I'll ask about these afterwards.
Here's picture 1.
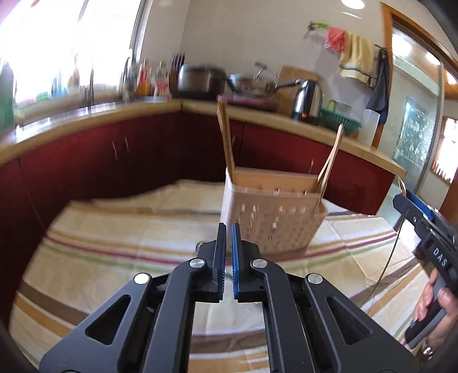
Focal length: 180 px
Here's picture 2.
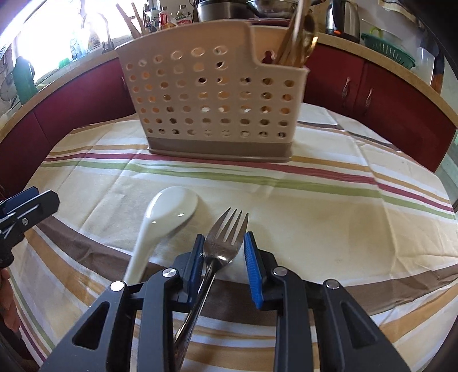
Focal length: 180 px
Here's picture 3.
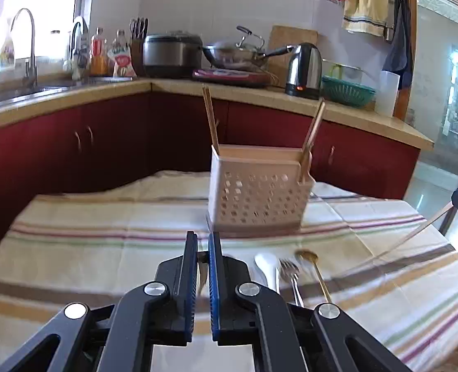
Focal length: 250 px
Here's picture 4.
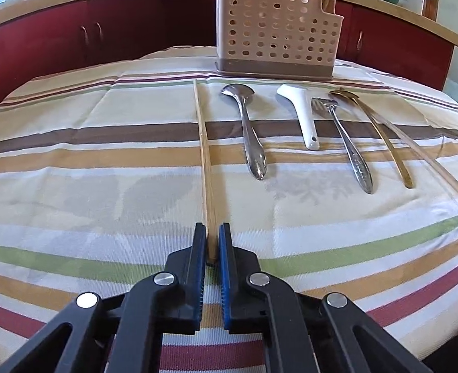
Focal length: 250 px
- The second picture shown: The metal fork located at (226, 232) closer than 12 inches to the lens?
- Yes
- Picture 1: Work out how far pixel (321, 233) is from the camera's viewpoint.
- 14.7 inches.
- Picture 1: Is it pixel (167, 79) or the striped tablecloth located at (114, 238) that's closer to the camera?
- Closer: the striped tablecloth located at (114, 238)
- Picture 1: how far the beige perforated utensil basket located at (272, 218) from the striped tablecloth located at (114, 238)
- 11.2 inches
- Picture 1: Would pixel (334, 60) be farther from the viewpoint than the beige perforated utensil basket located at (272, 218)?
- Yes
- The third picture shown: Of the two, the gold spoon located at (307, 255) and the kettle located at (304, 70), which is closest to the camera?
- The gold spoon is closer.
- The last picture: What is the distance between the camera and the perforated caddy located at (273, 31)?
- 10.7 inches.
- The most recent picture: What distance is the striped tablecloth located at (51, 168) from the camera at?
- Close to 6.4 inches.
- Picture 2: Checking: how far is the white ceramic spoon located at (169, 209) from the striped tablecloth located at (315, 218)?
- Straight line: 4.9 inches.
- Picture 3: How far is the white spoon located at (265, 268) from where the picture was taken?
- About 14.2 inches.
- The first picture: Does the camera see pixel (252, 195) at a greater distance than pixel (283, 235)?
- No
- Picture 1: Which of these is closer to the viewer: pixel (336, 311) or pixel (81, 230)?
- Closer: pixel (336, 311)
